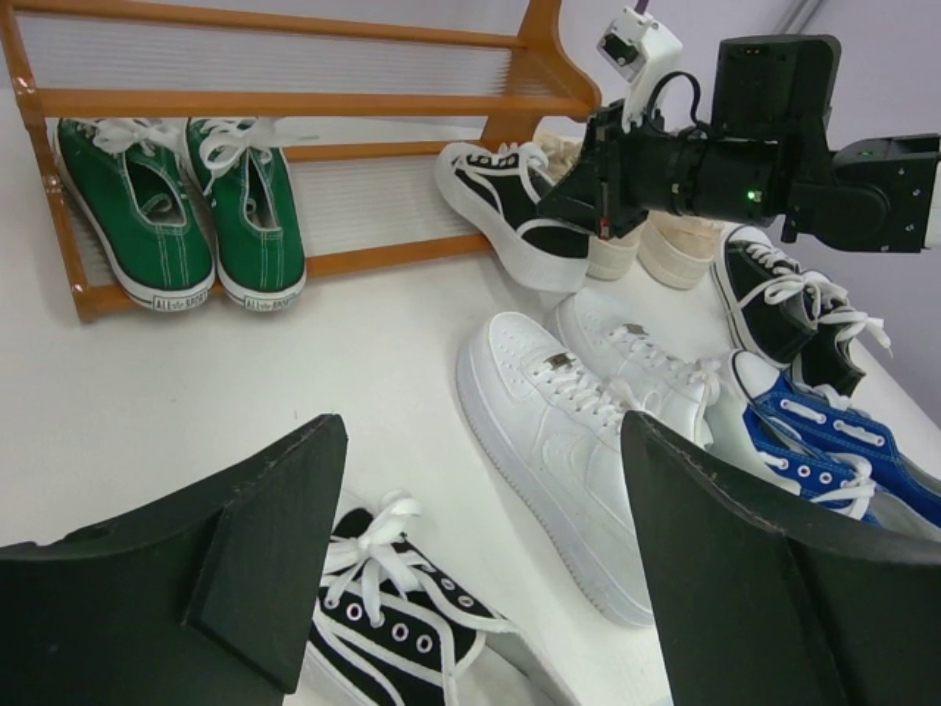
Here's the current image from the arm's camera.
Q1. With x increasing toward the image's left edge, which of the plain white shoe @ (596, 324) or the green shoe @ (119, 165) has the smaller x?
A1. the plain white shoe

Q2. If the items were numbered upward starting from the bottom of the picture, which of the plain white shoe @ (596, 324) or the green shoe @ (119, 165) gets the larger number?
A2. the green shoe

Q3. Split the photo with one vertical cut so the green shoe @ (119, 165) and the plain white shoe @ (596, 324) land in different parts: is the green shoe @ (119, 165) in the right or left part?
A3. left

Q4. Suppose the image is mirrored top-to-bottom; is the green shoe @ (119, 165) then positioned lower in it than the plain white shoe @ (596, 324)?
A4. yes

